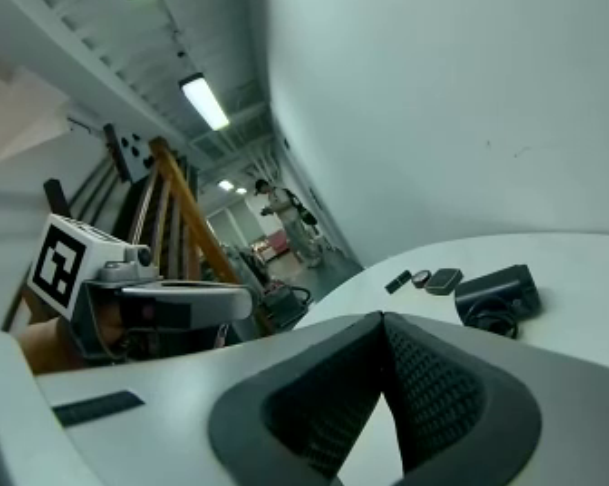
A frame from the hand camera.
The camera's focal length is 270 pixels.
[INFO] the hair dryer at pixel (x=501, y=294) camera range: 31.5 cm.
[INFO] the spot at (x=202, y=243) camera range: 296.4 cm.
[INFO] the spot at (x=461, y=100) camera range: 44.0 cm.
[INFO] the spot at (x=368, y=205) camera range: 151.9 cm.
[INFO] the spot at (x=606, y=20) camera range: 11.8 cm.
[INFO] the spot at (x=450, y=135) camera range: 53.9 cm.
